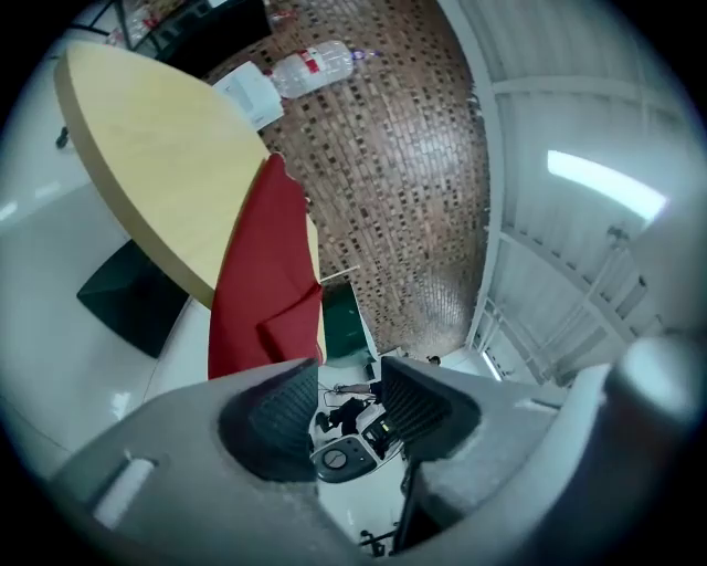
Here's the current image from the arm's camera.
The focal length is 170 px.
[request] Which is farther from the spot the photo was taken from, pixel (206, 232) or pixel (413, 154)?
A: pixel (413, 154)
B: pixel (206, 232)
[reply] A
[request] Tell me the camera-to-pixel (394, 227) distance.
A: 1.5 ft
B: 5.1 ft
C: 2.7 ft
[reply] B
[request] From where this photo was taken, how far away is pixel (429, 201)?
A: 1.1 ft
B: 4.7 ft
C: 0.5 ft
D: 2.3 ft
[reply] B
